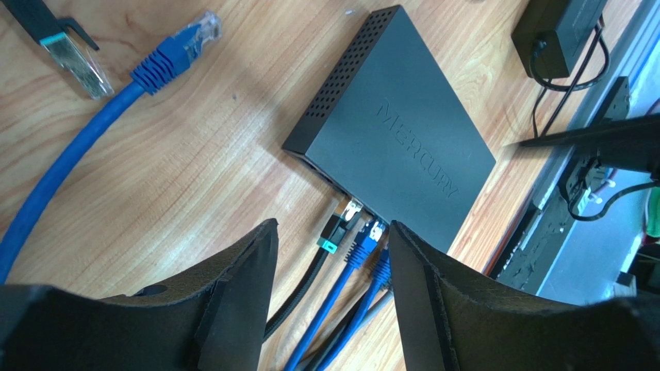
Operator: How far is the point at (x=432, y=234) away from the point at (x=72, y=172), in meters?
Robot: 0.214 meters.
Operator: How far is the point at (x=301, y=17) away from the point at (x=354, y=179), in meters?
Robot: 0.090 meters.
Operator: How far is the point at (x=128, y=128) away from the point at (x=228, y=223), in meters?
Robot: 0.065 meters.
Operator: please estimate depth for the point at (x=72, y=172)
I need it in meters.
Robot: 0.132 meters.
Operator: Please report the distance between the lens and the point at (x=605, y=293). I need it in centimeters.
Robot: 71.3 centimeters.
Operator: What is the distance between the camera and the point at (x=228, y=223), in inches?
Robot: 6.9 inches.
